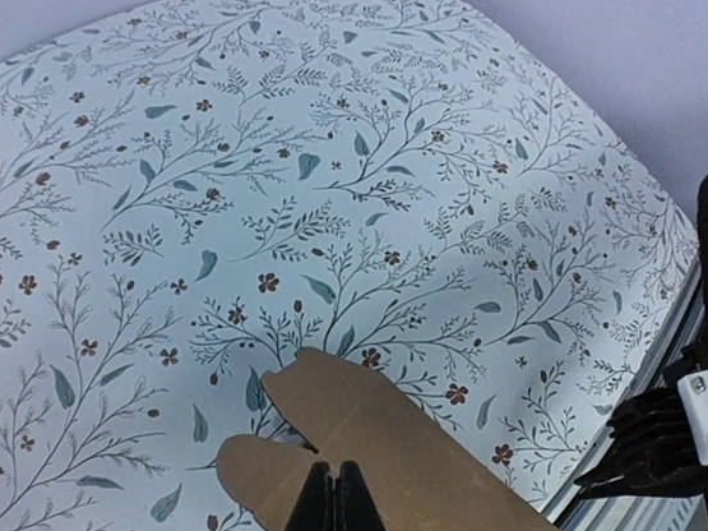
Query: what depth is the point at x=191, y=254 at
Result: Approximately 32.3cm
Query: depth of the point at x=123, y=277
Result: Approximately 30.1cm
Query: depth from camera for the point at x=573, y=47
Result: Approximately 57.7cm
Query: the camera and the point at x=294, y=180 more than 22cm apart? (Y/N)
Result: Y
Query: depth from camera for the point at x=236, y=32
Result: Approximately 45.7cm
